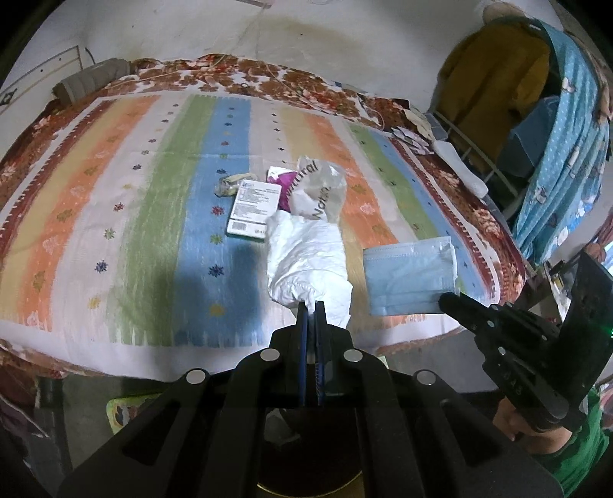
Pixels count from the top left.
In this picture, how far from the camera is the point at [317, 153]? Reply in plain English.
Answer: Measured from the camera, the point at [317, 153] is 611 mm away.
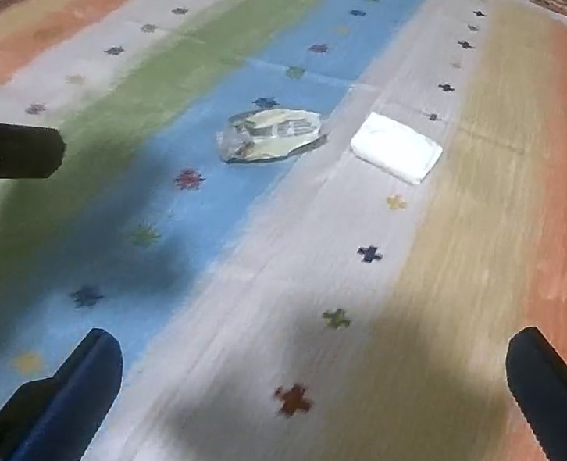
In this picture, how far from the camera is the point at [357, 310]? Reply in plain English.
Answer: Measured from the camera, the point at [357, 310] is 288 mm away.
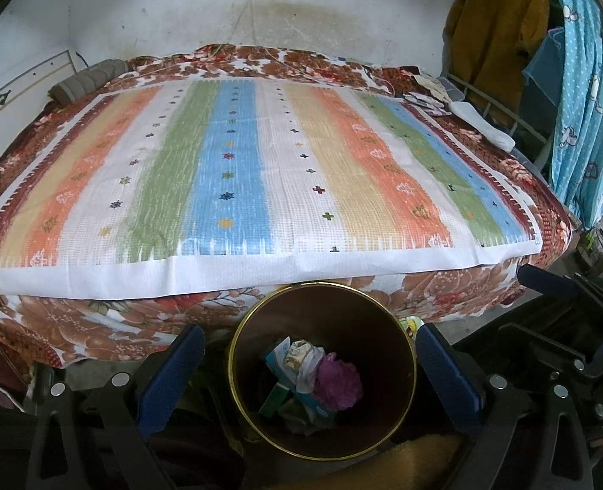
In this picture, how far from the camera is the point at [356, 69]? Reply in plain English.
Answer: Measured from the camera, the point at [356, 69] is 1058 mm away.
